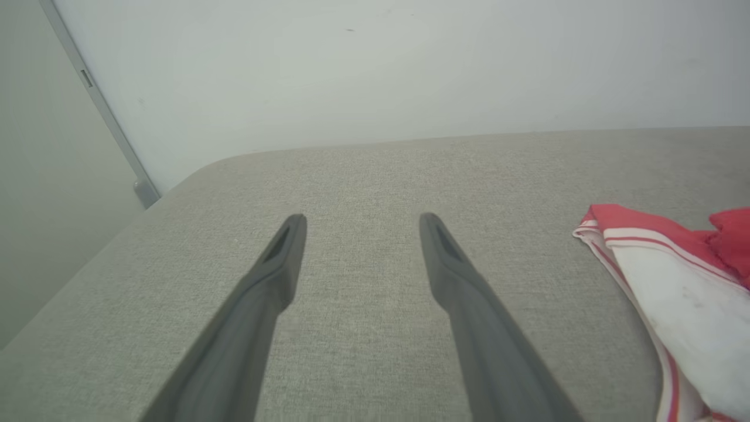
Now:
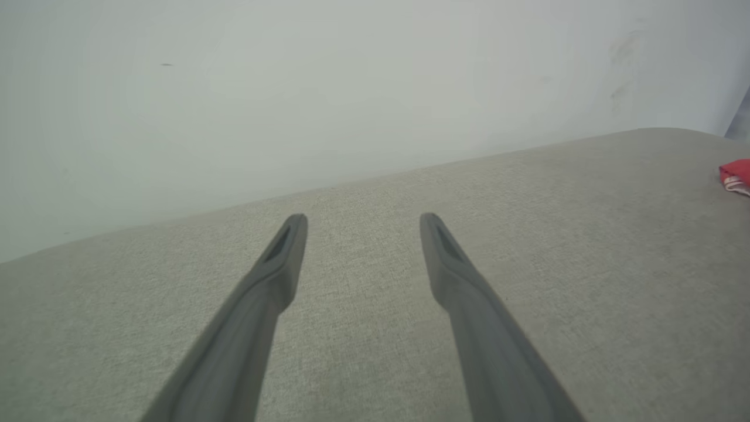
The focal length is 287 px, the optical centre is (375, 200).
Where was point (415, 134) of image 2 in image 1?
[539, 101]
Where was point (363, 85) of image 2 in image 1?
[500, 53]
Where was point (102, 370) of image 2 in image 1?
[340, 204]
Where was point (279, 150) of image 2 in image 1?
[417, 104]
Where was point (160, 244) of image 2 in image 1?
[346, 153]
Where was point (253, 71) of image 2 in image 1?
[411, 36]
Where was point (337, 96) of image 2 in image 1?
[475, 61]
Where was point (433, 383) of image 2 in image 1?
[545, 235]
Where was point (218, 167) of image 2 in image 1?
[368, 112]
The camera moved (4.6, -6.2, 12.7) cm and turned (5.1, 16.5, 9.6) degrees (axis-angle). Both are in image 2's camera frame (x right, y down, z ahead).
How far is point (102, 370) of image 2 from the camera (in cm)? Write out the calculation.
In image 1: (340, 204)
Lens distortion: too large to triangulate
Estimated depth ~ 16.7 cm
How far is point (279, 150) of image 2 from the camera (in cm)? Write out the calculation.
In image 1: (417, 104)
Lens distortion: small
Without the rotation = (417, 104) rotated by (-5.1, -16.5, -9.6) degrees = (320, 133)
Disparity in x = 320 - 279 = 41 px
Pixels from centre = 320 - 375 = -55 px
Depth = (focal length * move right - pixels from centre * move ahead) / disparity = (287 * 4.6 - (-55) * 12.7) / 41 = (1320.2 - (-698.5)) / 41 = 2018.7 / 41 = 49.2 cm
